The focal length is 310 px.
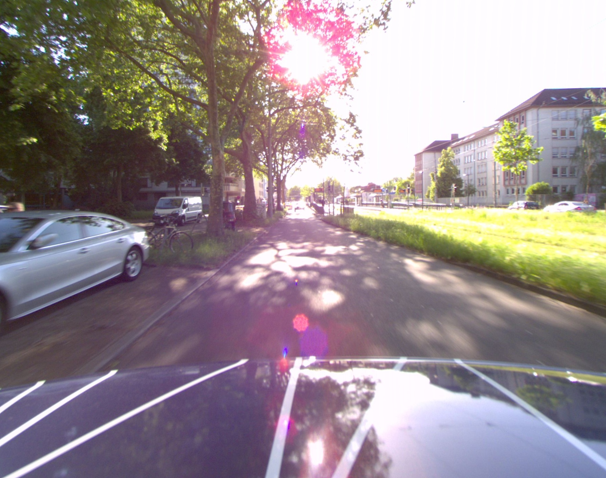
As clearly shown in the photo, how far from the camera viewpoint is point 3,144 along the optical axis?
1362 centimetres

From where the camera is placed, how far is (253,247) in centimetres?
1144

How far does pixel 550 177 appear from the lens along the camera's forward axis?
52002 millimetres

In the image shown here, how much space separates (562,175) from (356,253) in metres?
61.1

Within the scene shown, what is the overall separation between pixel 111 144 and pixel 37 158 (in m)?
6.63

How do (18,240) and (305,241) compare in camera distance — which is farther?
(305,241)

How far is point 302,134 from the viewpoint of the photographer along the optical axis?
3291 cm

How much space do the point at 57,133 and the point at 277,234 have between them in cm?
1448

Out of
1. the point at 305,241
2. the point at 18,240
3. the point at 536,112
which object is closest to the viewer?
the point at 18,240

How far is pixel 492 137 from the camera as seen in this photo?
71.1 m

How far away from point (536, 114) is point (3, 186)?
68.4m

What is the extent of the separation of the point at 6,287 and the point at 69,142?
65.1 ft

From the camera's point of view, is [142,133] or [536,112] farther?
[536,112]

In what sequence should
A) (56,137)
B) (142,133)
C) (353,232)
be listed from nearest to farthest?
(353,232) → (56,137) → (142,133)

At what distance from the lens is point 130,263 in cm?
588

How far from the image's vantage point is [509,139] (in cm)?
2417

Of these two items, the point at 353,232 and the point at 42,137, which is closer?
the point at 353,232

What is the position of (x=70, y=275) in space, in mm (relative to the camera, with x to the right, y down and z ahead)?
(-3167, 478, 4268)

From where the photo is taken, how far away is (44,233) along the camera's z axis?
13.5ft

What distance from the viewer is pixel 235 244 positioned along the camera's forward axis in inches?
418

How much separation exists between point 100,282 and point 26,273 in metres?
1.25

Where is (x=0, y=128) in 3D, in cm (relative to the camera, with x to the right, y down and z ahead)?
(-1395, -512, 1360)

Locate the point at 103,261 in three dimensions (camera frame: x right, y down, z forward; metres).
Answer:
(-3.17, 0.34, 4.96)
